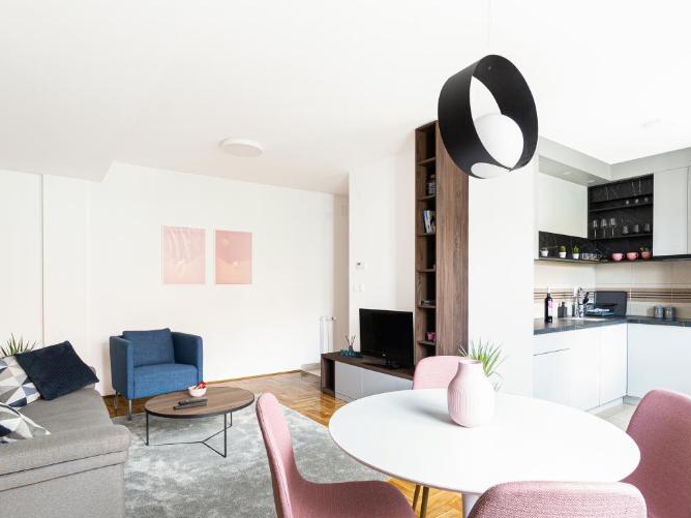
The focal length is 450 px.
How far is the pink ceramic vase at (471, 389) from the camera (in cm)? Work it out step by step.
Edge pixels: (471, 359), (471, 428)
Real span: about 23.5 cm
Span in pixels = 428 - 359 = 69 px
Distance from the camera = focal length * real span / span in pixels = 450 * 23.5 / 69 = 153.3 cm
